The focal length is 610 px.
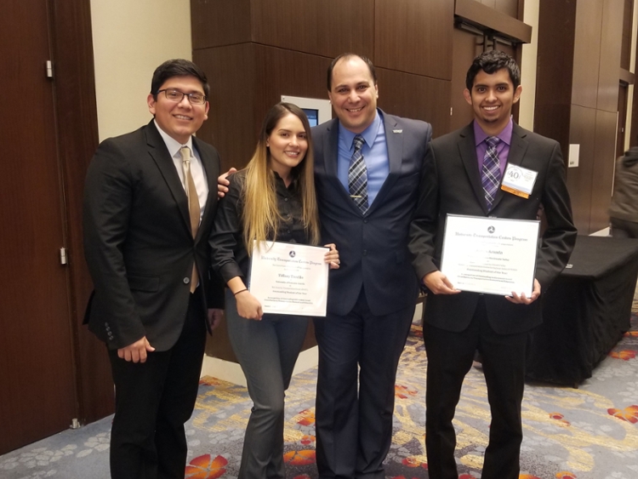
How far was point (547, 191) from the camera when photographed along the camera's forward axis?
2.03m

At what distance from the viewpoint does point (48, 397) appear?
10.1 ft

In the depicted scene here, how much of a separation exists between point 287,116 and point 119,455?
4.23 feet

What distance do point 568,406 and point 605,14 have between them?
7.43 meters

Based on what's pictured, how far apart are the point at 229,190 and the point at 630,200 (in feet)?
15.3

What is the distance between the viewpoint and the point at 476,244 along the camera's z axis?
6.60 feet

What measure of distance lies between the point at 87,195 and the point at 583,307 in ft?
9.70

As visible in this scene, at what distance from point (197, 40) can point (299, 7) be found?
62 centimetres

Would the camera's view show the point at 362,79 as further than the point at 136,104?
No

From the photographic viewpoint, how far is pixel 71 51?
3011mm

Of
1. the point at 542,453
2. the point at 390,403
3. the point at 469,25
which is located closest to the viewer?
the point at 390,403

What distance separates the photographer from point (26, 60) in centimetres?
290

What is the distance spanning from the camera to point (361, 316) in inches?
91.9

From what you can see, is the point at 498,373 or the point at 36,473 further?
the point at 36,473

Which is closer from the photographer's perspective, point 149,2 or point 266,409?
point 266,409

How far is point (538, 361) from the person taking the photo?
3.78 metres

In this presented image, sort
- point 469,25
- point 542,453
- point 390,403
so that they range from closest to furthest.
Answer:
point 390,403 → point 542,453 → point 469,25

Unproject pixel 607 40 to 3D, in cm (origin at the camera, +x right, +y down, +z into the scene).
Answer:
(429, -295, 913)

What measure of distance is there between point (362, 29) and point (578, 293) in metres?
2.20

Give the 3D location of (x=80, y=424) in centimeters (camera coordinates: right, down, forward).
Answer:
(-126, 98, 321)

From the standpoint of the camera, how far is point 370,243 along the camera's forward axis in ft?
7.33

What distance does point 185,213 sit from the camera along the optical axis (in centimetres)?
203

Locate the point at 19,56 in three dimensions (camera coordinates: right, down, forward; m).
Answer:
(-1.38, -0.84, 2.87)
